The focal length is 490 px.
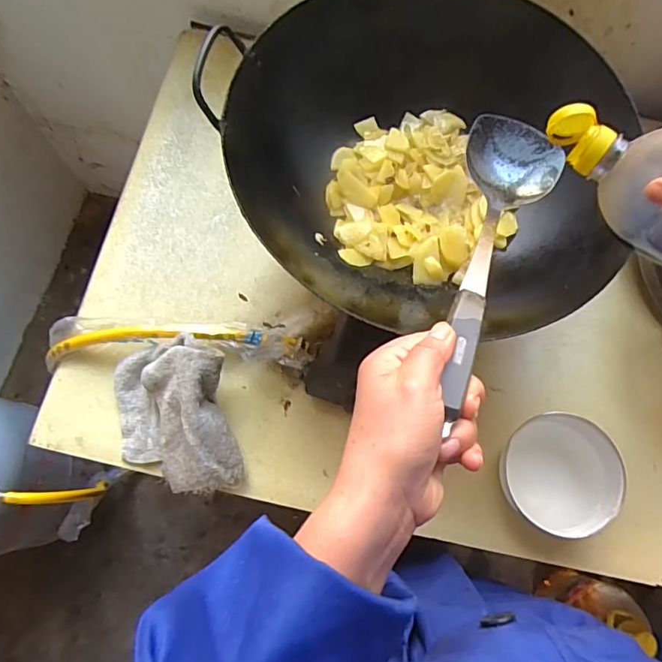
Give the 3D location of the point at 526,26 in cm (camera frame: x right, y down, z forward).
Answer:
(23.0, -35.7, 58.3)

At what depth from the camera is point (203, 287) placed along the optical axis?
70.1cm

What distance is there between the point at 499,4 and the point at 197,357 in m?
0.542

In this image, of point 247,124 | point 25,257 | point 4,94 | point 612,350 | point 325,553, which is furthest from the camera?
point 25,257

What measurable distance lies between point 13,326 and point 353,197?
3.652 feet

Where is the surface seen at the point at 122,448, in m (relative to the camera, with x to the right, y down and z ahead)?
(-0.264, 0.149, 0.629)

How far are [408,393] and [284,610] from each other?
0.126 metres

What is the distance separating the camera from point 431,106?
0.647 meters

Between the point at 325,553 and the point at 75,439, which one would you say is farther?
the point at 75,439

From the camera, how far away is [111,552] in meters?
1.223

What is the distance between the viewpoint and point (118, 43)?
946mm

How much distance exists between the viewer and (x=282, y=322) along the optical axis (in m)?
0.684

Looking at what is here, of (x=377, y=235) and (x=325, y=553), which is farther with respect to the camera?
(x=377, y=235)

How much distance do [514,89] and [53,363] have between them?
2.291 ft

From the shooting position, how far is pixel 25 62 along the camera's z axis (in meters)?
1.061

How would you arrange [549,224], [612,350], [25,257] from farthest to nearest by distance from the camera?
1. [25,257]
2. [612,350]
3. [549,224]

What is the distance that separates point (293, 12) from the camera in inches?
21.67

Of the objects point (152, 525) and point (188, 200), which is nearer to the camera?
point (188, 200)

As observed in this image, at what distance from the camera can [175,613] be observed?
0.280m

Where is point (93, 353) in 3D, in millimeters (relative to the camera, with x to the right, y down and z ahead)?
(-313, 30, 654)

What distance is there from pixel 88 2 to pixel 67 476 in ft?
2.961

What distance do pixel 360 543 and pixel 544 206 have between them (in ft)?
1.638

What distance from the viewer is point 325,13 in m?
0.569
